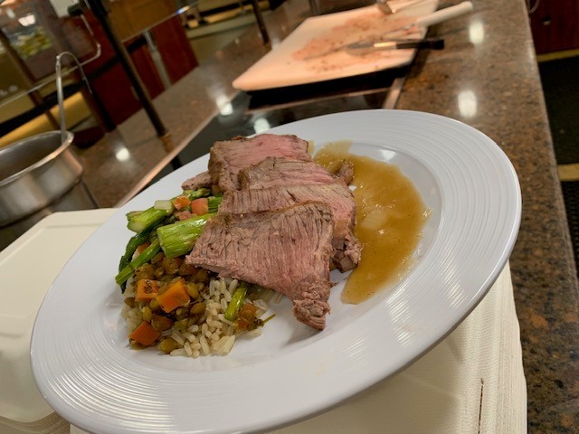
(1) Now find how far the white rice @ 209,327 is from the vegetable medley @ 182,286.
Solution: 2.9 centimeters.
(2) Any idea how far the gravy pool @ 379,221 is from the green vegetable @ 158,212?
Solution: 14.1 centimeters.
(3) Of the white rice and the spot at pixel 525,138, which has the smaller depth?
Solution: The white rice.
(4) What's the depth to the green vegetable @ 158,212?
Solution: 40.2 centimeters.
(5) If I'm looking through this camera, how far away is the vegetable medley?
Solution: 36.0 centimeters.
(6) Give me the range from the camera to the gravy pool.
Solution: 38.5 centimeters.
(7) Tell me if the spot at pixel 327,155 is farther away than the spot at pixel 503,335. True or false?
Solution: True.
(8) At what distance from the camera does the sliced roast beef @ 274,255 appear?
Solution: 35.7 centimeters.
